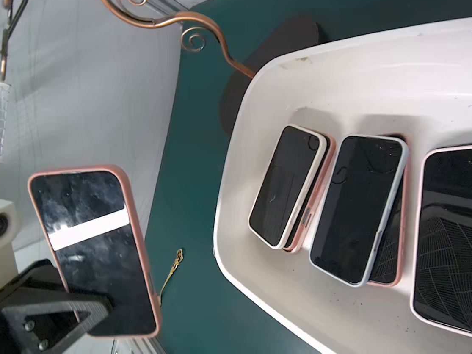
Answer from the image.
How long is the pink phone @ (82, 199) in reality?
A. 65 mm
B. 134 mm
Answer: B
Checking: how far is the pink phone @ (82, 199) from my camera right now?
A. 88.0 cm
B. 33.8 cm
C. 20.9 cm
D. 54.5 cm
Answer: C
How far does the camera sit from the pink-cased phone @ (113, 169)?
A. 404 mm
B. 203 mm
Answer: B
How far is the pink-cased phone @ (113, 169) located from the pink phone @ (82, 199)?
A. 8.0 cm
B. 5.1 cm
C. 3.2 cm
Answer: C
